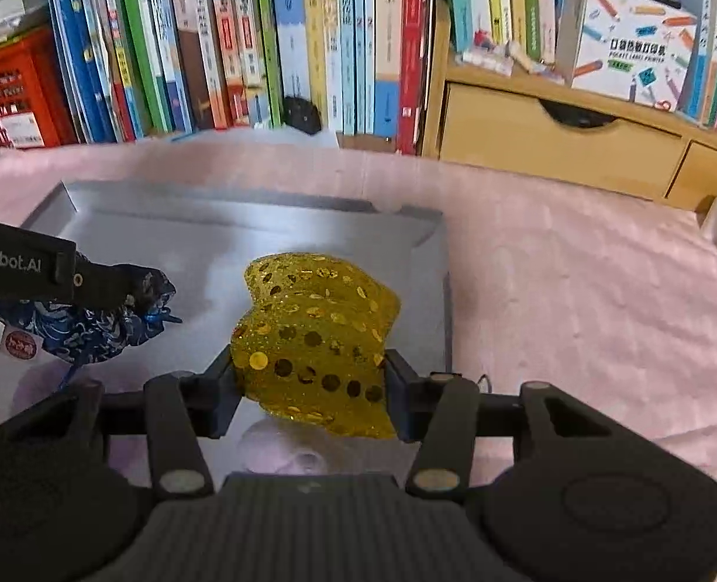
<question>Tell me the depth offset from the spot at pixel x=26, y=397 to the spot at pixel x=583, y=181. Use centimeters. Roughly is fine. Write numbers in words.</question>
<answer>fifteen centimetres</answer>
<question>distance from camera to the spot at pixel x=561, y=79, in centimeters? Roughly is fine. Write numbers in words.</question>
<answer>thirty-two centimetres</answer>
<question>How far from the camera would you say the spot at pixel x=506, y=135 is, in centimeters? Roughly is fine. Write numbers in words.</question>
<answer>thirty-three centimetres</answer>
